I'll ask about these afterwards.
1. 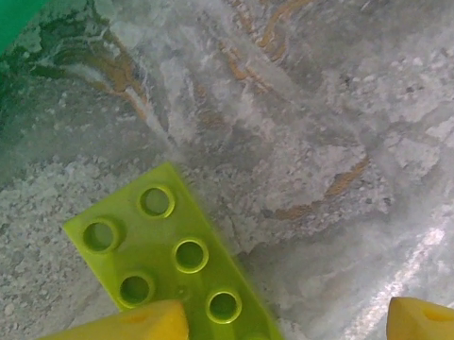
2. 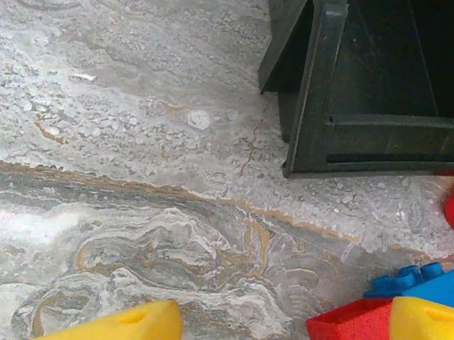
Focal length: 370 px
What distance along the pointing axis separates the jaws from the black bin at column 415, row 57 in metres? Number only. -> 0.173
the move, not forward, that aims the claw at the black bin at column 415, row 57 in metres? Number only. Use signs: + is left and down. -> [-0.082, -0.042]
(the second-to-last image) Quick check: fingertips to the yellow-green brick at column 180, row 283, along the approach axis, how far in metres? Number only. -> 0.006
